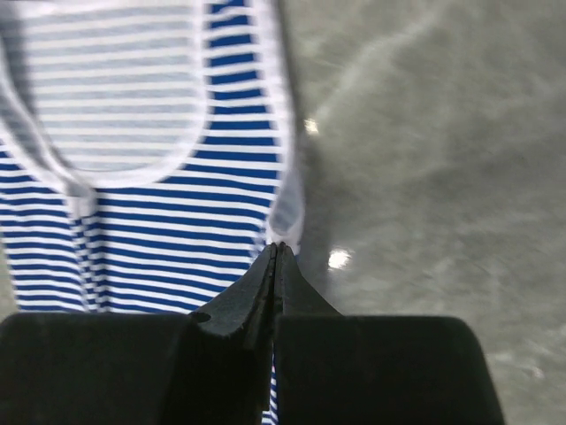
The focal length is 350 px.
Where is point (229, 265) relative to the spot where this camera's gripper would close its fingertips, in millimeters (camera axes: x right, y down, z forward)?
(-36, 19, 91)

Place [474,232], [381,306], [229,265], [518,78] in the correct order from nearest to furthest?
[518,78], [474,232], [381,306], [229,265]

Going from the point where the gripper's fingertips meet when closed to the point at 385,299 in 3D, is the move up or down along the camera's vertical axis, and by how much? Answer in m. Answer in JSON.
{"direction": "down", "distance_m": 0.037}

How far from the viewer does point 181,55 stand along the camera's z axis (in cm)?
21.1

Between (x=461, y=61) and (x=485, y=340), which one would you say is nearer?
(x=461, y=61)

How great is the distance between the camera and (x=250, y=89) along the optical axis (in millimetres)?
204

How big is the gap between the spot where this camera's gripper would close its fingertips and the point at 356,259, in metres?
0.08

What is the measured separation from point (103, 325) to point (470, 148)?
0.622ft

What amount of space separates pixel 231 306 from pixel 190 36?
18.3 centimetres

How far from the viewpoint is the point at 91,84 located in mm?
234

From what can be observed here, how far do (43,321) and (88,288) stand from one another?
0.29 metres

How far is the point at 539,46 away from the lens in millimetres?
161

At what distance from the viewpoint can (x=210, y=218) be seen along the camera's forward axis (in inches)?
9.24

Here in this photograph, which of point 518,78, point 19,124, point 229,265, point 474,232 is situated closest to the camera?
point 518,78

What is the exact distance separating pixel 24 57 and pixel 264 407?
291 mm

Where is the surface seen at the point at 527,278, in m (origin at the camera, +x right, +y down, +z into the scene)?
(0.131, 0.037, 0.189)

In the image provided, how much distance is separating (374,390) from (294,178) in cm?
18.3

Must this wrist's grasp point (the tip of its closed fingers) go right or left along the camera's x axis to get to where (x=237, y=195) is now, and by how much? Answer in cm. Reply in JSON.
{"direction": "left", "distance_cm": 2.8}

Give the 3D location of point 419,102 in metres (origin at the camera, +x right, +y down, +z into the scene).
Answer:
(0.068, -0.057, 0.181)

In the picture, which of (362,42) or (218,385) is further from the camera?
(362,42)

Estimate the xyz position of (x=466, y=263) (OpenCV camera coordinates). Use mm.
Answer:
(100, 30, 196)

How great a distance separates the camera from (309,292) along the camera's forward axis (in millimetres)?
93

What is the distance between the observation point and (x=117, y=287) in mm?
276

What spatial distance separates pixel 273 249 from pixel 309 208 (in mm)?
79

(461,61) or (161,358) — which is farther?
(461,61)

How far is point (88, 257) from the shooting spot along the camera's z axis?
0.894 feet

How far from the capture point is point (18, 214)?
0.28m
